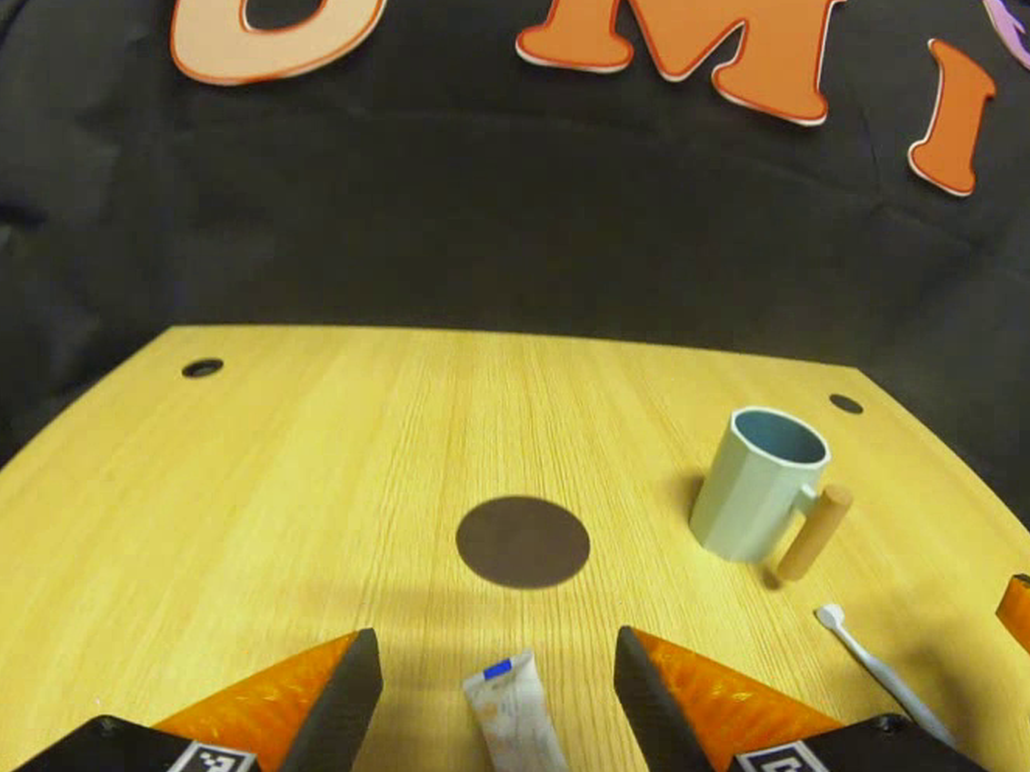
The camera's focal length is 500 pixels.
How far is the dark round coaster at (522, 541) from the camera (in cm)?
33.2
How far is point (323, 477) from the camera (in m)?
0.366
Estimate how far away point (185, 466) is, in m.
0.355
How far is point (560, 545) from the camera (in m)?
0.318
